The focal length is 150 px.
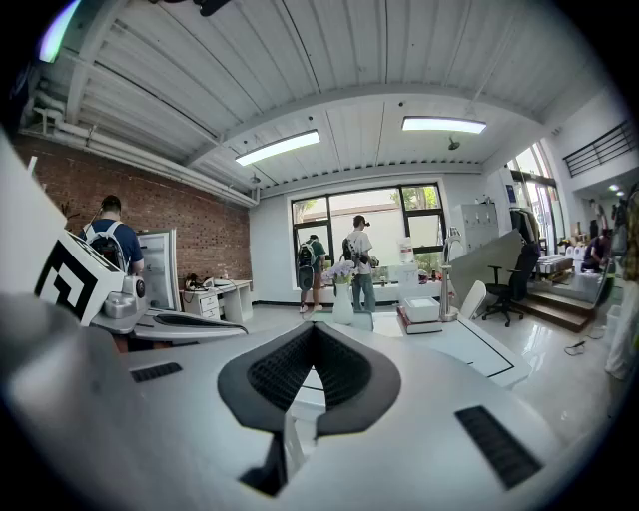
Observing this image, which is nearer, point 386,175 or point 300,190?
point 386,175

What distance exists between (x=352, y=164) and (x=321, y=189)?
837mm

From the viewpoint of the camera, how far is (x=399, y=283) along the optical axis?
98.33 inches

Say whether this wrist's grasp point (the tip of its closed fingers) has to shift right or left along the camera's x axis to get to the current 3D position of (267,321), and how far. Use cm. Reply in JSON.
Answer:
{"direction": "left", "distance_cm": 92.5}

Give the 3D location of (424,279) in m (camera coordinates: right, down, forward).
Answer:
(2.132, 0.565, 2.635)

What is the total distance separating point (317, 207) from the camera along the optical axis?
11.475 ft

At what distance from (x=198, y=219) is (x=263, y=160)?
1.563 m

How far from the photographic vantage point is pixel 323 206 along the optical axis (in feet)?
11.329

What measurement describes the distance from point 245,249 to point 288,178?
1936 mm

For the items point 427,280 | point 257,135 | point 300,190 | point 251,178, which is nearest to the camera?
point 257,135

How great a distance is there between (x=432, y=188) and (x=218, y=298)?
5.104 metres

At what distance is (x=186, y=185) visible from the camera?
1.955m

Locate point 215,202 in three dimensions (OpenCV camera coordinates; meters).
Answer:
(-2.059, -0.994, 2.595)

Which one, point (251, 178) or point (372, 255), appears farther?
point (372, 255)

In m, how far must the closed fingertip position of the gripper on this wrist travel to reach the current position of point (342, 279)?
0.616

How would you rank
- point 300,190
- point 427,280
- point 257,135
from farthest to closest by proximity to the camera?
point 300,190 → point 427,280 → point 257,135

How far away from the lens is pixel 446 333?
17.35 inches

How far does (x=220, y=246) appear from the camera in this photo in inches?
107.15

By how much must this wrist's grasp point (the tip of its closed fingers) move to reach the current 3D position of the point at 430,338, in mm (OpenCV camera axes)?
(432, 277, 340)

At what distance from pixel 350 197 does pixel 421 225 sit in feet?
5.638

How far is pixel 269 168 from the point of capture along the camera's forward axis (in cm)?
263.2

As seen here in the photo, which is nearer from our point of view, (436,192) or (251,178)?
(251,178)

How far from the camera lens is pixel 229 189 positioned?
255.1 cm

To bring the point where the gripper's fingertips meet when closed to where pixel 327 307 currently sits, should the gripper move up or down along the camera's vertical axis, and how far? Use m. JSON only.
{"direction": "down", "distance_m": 1.144}

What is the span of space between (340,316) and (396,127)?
8.313 feet

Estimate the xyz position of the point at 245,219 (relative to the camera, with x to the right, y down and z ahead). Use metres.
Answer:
(-1.801, -0.807, 3.461)

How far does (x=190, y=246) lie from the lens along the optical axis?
2088mm
